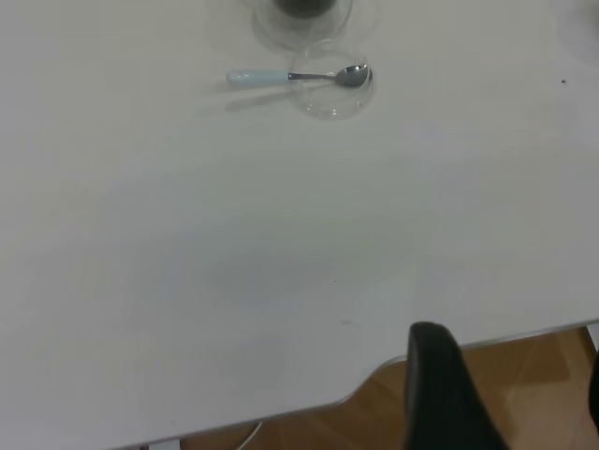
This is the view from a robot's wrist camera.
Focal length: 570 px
- the spot at pixel x=525, y=149 depth (from camera): 564 mm
- measured depth of the spot at pixel x=166, y=290: 497 mm
- depth of the spot at pixel x=502, y=302: 500 mm
- camera-to-spot at pixel x=496, y=22 distance: 630 mm
- camera depth of the spot at pixel x=283, y=46: 608 mm
- range to the spot at pixel x=153, y=81: 585 mm
- viewer distance to the spot at pixel x=453, y=217: 532 mm
- 3D distance between the spot at pixel x=525, y=149 and the spot at pixel x=153, y=81: 377 mm
